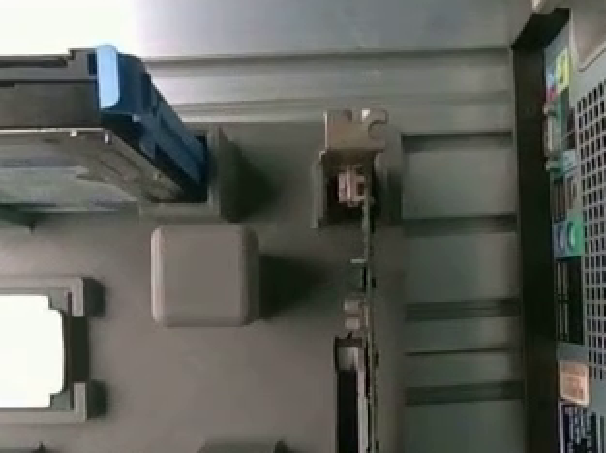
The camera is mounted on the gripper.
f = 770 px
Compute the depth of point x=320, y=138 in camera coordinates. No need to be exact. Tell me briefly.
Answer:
Looks like 36 centimeters.
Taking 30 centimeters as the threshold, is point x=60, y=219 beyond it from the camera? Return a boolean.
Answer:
true
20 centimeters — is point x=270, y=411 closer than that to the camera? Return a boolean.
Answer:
false
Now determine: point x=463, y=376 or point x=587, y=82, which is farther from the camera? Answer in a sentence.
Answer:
It's point x=463, y=376.
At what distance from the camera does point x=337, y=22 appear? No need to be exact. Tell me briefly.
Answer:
Roughly 38 centimeters from the viewpoint.
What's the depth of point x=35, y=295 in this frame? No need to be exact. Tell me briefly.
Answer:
Approximately 35 centimeters.
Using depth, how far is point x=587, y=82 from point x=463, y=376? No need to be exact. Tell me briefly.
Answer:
Approximately 14 centimeters.
